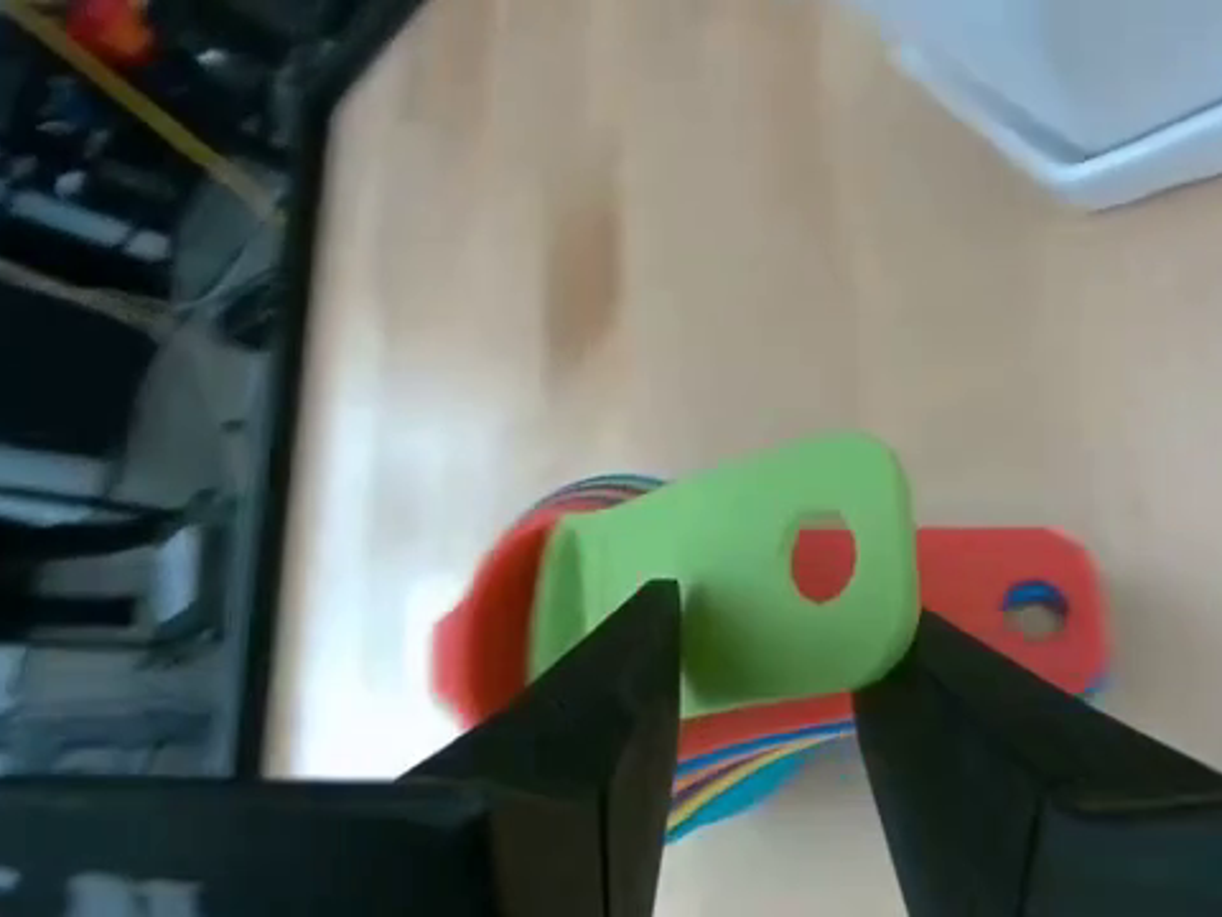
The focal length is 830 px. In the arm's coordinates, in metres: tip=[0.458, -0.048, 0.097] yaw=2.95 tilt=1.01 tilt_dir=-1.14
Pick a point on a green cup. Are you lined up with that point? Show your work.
Green cup: pixel (739, 574)
Where the gripper would land if lowered straight down: (760, 610)
Gap right in the picture ≈ 0.001 m
Gap up in the picture ≈ 0.003 m
Picture right, in the arm's axes = (cos(yaw), sin(yaw)) = (cos(2.95), sin(2.95)) = (-0.982, 0.190)
Picture up, in the arm's axes = (-sin(yaw), cos(yaw)) = (-0.190, -0.982)
Move = gap right × picture right + gap up × picture up = 0.001 × (-0.982, 0.190) + 0.003 × (-0.190, -0.982) = (-0.002, -0.003) m
Target = tip + move = (0.458, -0.048) + (-0.002, -0.003) = (0.456, -0.051) m
Distance to move = √((-0.002)² + (-0.003)²) = 0.004 m
Lined up (within 0.02 m)? 0.004 < 0.02, so yes
